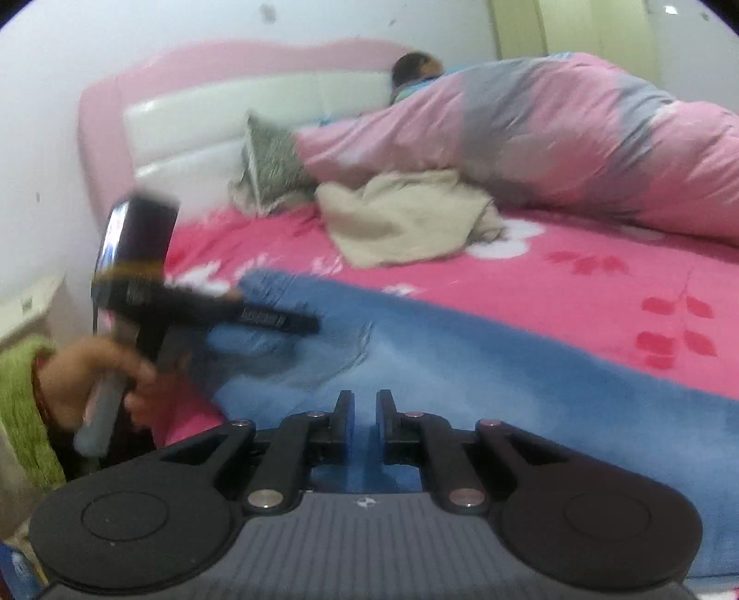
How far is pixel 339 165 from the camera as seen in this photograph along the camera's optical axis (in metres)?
0.605

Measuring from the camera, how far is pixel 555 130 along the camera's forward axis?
43.9 cm

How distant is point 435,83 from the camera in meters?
0.524

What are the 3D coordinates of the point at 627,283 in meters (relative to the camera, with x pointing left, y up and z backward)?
(-0.331, 0.044, -0.345)

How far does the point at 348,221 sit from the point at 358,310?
26.4cm

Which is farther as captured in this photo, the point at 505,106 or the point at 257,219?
the point at 257,219

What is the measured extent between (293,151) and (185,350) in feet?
2.265

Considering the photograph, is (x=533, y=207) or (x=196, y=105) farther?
(x=196, y=105)

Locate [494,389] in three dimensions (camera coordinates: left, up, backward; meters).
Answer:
(-0.089, -0.050, -0.227)

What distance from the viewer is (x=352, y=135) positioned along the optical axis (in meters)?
0.597

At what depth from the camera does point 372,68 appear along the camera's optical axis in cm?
106.0

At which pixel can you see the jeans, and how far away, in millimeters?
(462,369), 247 millimeters

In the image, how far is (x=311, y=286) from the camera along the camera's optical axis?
35.9cm

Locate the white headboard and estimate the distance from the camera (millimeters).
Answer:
[208,125], 778 millimeters

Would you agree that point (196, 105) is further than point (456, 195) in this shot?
Yes

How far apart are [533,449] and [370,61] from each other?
140.2cm

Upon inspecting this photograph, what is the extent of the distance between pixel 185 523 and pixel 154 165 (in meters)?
0.960

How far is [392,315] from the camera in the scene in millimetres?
306

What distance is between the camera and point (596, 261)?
40.6cm
